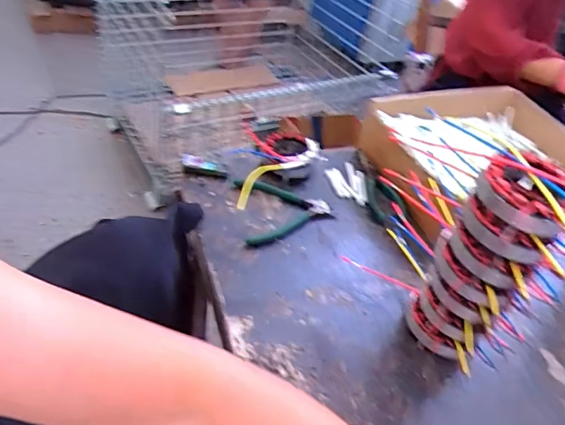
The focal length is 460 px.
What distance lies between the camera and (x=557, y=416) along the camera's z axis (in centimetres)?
49.4

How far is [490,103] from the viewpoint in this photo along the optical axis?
819mm

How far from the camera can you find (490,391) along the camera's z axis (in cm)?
50.5

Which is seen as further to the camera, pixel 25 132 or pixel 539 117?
pixel 25 132

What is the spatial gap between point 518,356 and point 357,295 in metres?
0.195

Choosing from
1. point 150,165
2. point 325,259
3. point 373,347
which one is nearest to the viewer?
point 373,347

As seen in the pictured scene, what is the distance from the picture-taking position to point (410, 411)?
0.475m

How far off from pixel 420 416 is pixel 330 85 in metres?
1.090

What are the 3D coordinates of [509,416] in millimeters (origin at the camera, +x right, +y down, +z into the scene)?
(240, 215, 487)

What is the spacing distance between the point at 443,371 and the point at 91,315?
0.394m

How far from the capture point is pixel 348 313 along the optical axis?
0.546m

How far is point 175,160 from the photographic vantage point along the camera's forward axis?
1.228 m

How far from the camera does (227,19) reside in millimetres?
1788

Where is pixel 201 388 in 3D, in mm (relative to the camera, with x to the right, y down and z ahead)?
(-51, 110, 290)

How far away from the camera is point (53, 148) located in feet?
5.383

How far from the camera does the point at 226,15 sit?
1783mm

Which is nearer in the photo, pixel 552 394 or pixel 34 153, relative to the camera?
pixel 552 394

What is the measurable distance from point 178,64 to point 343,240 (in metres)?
1.403

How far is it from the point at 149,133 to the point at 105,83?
0.420 m

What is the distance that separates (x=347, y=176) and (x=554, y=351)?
361 mm

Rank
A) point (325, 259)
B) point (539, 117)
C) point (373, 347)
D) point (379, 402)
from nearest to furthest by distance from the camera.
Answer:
point (379, 402) → point (373, 347) → point (325, 259) → point (539, 117)

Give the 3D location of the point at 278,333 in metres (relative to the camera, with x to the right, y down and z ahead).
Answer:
(-0.004, 0.133, 0.509)

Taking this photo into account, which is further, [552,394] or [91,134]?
[91,134]
